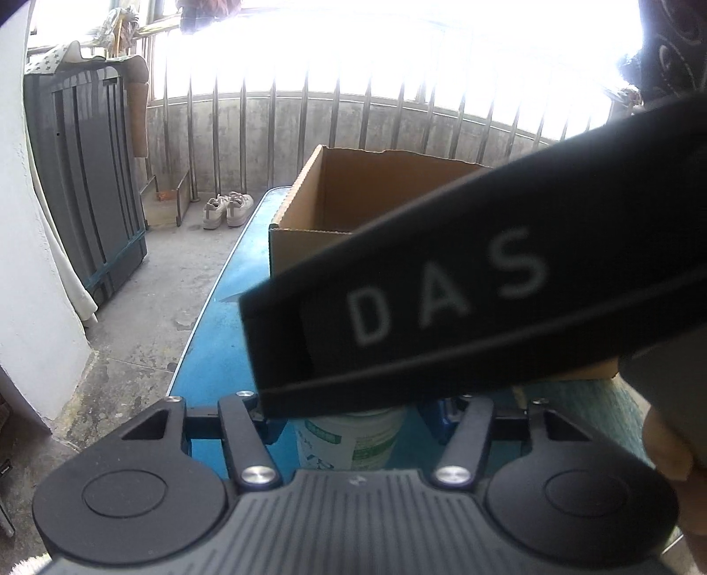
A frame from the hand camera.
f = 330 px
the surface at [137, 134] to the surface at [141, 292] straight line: 59.5cm
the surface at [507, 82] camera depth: 122.4cm
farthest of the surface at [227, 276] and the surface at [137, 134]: The surface at [137, 134]
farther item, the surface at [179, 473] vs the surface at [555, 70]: The surface at [555, 70]
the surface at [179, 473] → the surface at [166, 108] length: 187.6cm
